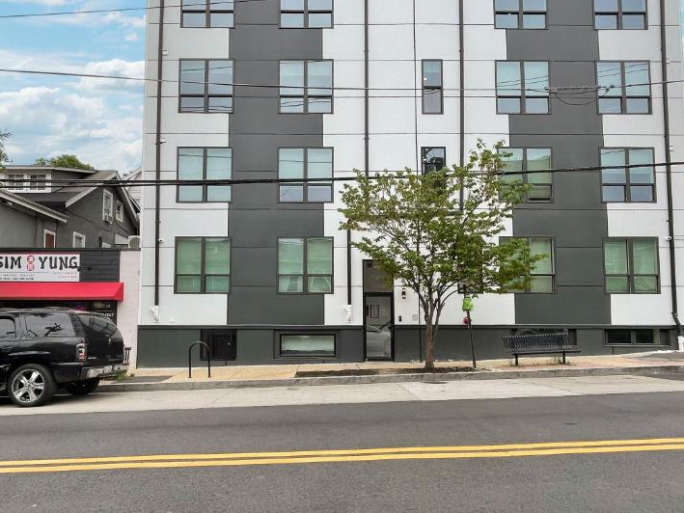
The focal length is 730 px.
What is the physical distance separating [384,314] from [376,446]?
46.9ft

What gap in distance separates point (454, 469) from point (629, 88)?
19.1 meters

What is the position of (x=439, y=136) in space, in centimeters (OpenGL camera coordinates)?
(302, 372, -2242)

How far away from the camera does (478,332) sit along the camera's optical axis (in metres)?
22.3

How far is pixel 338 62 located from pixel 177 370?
10.5 meters

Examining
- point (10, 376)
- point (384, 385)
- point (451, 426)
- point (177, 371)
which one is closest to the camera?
point (451, 426)

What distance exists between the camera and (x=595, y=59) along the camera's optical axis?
75.2 feet

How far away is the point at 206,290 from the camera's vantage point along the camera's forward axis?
22.1 meters

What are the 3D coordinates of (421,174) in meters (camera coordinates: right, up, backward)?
(2.22, 2.32, -20.40)

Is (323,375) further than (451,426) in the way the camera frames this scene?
Yes

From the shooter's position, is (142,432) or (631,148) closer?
(142,432)

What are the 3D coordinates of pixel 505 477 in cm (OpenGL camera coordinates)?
(149, -203, -685)

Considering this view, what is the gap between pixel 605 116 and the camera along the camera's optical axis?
22799 mm

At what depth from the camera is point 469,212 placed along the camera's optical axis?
17.3 m

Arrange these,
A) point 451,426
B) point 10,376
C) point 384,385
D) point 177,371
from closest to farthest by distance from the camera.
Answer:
point 451,426 < point 10,376 < point 384,385 < point 177,371

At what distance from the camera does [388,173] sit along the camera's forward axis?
59.2 feet

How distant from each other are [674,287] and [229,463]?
18549 millimetres

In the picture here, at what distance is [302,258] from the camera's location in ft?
72.9

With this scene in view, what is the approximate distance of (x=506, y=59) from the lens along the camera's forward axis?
74.7 ft

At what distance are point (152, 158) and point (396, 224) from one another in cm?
857

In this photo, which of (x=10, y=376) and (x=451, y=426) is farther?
(x=10, y=376)

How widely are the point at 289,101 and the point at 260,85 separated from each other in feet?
3.39

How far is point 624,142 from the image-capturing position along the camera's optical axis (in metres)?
22.8
